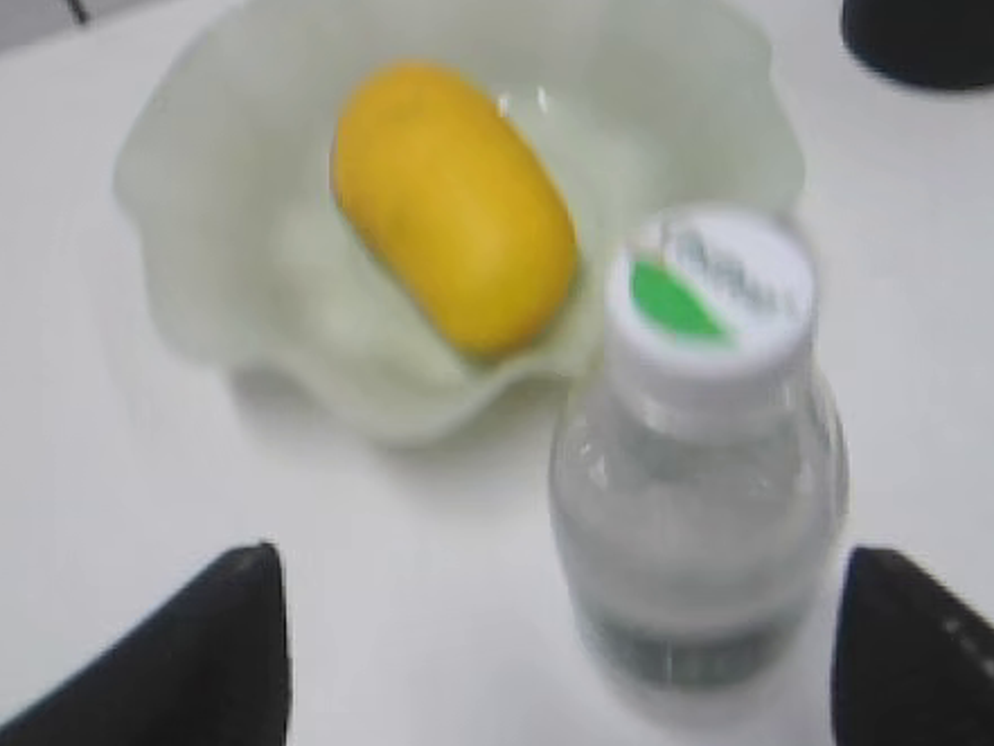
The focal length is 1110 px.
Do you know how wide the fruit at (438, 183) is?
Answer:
around 0.057 metres
